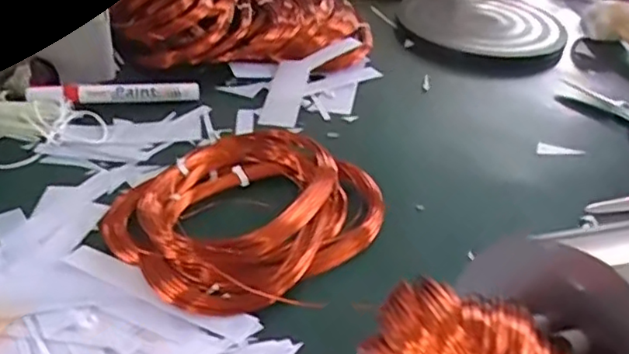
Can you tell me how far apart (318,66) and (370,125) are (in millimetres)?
103

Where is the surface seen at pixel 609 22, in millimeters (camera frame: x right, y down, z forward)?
(360, -188, 752)

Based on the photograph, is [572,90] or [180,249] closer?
[180,249]

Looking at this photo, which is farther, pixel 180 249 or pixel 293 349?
pixel 180 249

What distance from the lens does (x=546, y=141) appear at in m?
0.553

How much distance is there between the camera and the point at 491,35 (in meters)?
0.755

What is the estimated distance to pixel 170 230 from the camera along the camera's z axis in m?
0.394

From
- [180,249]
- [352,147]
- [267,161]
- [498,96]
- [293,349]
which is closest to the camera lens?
[293,349]

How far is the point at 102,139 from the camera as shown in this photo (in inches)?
19.88

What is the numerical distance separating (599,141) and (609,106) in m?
0.070

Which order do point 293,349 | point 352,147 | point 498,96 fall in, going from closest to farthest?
1. point 293,349
2. point 352,147
3. point 498,96

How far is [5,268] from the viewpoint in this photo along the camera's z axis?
380 millimetres

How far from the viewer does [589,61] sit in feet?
2.362

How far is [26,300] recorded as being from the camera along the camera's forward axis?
0.357 m

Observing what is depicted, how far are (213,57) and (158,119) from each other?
114mm

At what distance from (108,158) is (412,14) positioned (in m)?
0.455

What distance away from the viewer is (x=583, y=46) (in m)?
0.751

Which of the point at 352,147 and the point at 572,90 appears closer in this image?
the point at 352,147

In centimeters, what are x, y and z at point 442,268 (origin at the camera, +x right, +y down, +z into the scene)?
(8.6, 6.1, 41.5)

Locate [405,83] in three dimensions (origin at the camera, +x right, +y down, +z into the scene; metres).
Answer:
(0.094, -0.096, 0.633)

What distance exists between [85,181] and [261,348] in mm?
204

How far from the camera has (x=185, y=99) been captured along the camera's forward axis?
1.834ft

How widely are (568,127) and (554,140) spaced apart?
0.095 ft
